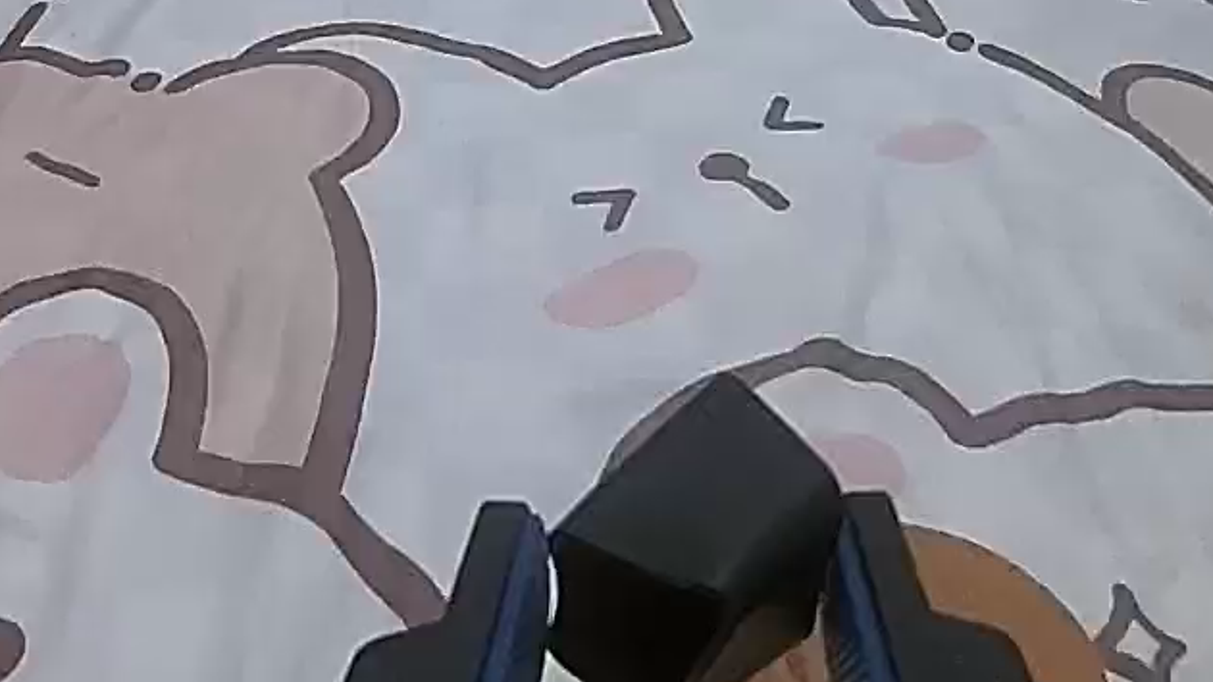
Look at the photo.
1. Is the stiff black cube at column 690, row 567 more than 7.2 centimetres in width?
No
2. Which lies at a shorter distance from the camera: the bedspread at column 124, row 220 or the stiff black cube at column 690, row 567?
stiff black cube
